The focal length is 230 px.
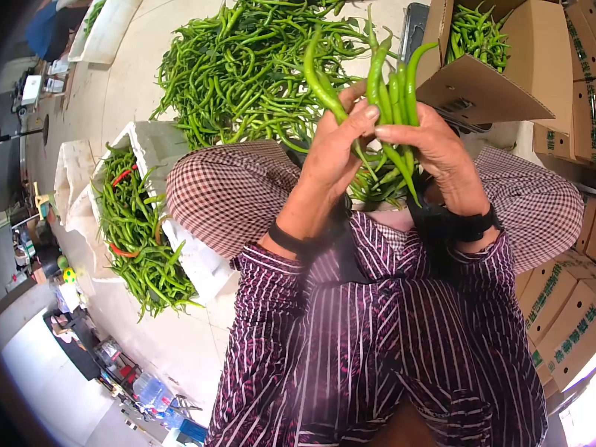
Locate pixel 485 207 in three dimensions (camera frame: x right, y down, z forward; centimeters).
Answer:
(23.3, -1.7, 21.5)

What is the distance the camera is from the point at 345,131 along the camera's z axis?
0.717ft

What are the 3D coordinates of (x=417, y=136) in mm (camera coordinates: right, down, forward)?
(124, -91, 203)

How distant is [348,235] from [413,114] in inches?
8.38

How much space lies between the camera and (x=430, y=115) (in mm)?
210

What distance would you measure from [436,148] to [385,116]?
69 mm

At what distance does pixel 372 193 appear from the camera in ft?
2.048

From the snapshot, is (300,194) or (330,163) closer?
(330,163)

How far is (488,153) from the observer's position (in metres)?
0.342

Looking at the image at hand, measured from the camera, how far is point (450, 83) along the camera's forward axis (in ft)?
0.883

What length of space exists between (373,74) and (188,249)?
61.6 cm

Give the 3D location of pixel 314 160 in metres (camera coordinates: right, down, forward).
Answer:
(0.017, -0.068, 0.241)

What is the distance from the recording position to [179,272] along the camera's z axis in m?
0.633

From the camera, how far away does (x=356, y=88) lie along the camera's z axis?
238 mm

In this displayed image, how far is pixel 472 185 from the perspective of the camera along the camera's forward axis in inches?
8.33

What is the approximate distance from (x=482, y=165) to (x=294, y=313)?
0.463 metres

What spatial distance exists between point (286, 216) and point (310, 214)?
0.030 metres

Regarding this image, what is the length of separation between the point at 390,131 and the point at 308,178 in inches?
4.22

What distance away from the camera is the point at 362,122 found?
214mm
